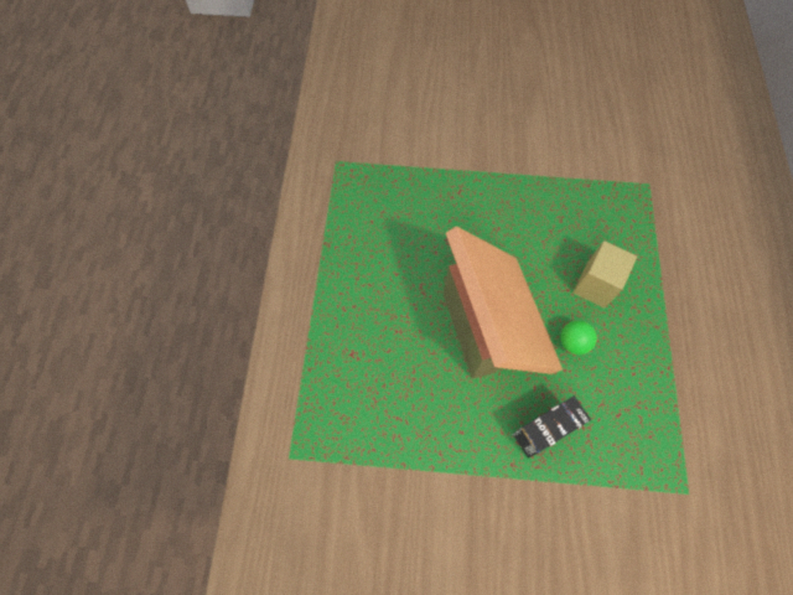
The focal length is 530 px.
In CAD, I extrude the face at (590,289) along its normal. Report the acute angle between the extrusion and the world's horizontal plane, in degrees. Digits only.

0

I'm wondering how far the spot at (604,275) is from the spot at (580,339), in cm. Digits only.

8

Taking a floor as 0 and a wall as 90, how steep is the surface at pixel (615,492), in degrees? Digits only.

1

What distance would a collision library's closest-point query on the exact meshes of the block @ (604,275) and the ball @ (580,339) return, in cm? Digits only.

4

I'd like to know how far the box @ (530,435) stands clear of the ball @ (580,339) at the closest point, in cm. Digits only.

6

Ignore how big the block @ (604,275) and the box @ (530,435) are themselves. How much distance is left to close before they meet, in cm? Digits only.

14

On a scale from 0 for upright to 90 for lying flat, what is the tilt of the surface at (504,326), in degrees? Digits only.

38

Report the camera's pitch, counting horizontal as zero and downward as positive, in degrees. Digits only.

67

